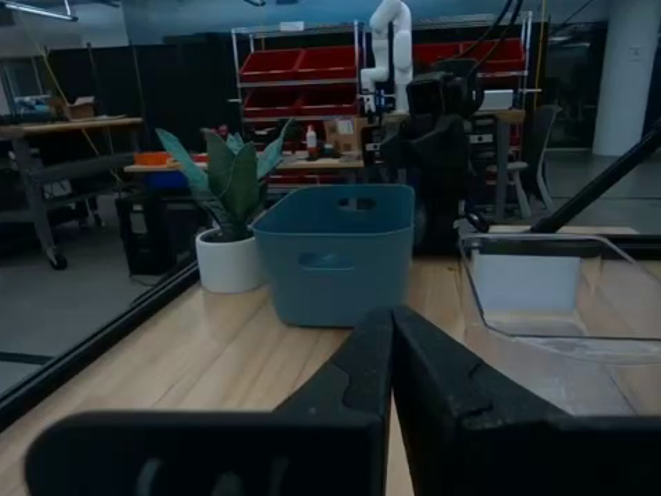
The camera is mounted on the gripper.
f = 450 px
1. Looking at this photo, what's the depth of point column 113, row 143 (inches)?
158.1 in.
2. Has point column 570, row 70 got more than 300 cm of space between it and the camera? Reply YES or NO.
YES.
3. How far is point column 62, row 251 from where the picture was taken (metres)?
3.866 m.
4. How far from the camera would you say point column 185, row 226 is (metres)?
3.243 m.
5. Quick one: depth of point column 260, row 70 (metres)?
4.037 m.
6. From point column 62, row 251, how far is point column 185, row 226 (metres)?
1.380 m.
